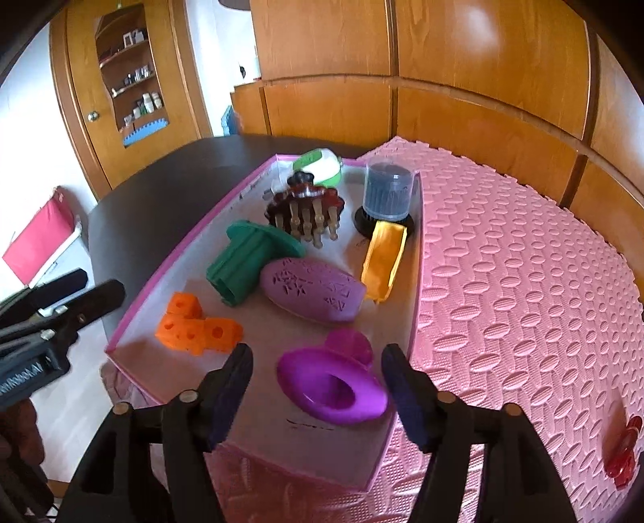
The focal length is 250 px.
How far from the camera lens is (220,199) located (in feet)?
1.18

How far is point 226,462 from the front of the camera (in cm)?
11.0

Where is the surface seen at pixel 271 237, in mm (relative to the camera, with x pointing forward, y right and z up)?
(178, -33, 32)

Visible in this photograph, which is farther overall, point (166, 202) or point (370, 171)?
point (166, 202)

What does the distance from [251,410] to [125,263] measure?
1.022 ft

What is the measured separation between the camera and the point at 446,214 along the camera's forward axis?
245 mm

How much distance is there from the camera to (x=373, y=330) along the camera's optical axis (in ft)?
0.53

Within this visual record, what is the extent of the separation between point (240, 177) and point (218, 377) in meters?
0.41

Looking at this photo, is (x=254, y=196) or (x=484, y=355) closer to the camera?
(x=484, y=355)

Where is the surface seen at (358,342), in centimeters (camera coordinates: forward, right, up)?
(12.6, 2.2, -3.3)

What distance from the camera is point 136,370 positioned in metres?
0.14

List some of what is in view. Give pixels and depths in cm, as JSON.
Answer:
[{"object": "pink foam mat", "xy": [503, 282], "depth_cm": 18.1}, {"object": "green flanged tube", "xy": [246, 261], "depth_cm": 17.1}, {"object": "shallow pink-rimmed box", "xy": [193, 257], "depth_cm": 20.7}, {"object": "grey capped cylinder", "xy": [388, 189], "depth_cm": 18.5}, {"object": "brown pegged brush", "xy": [310, 213], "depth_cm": 18.0}]

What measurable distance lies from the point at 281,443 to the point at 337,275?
10.8 cm

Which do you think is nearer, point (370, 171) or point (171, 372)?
point (171, 372)

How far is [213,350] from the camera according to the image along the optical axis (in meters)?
0.16

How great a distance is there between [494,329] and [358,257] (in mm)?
127

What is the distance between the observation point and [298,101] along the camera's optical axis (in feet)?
1.65

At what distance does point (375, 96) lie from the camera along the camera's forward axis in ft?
1.28
